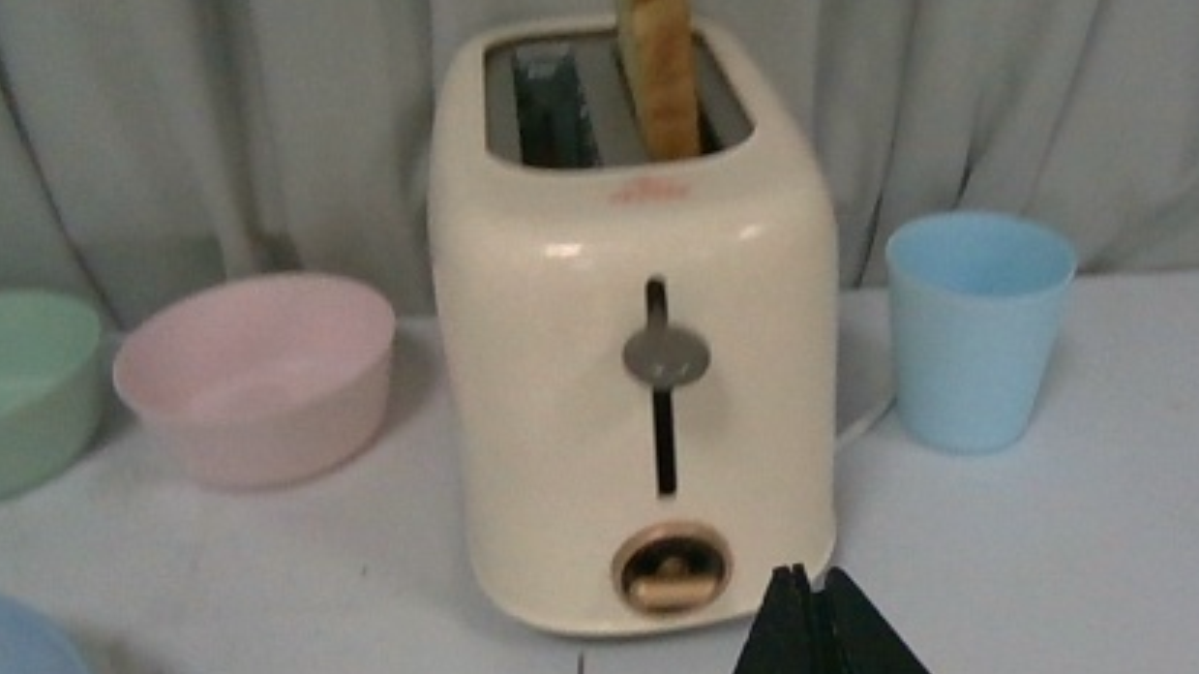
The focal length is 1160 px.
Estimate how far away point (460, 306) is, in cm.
34.7
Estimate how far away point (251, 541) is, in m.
0.459
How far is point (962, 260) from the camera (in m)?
0.510
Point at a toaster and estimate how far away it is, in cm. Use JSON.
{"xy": [631, 303], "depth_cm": 33.1}
